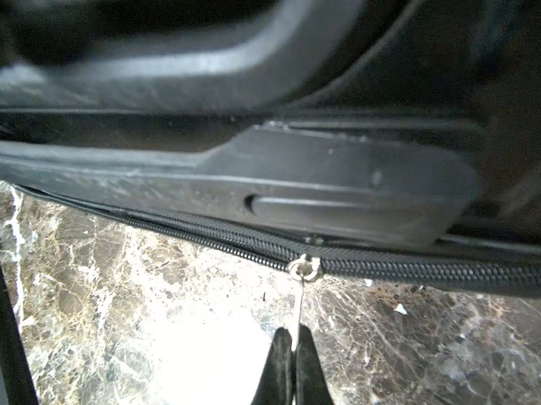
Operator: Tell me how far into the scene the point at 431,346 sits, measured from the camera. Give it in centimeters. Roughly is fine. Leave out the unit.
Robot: 14
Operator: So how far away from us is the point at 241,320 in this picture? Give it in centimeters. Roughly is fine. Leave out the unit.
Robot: 19
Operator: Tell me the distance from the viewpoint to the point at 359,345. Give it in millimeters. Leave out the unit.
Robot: 155
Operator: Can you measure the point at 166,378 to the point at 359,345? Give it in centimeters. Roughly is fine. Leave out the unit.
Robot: 15
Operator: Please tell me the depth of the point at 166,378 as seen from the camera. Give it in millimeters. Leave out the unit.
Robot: 186
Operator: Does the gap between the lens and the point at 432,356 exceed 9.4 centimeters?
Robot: Yes
